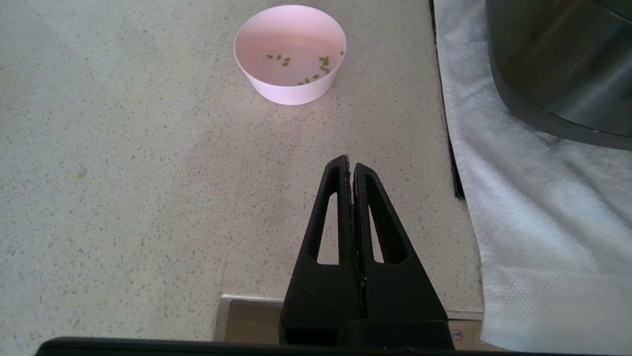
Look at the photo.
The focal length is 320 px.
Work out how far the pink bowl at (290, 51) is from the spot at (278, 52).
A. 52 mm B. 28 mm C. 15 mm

C

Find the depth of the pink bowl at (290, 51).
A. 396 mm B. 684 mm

A

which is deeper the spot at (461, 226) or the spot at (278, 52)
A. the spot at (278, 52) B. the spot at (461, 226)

A

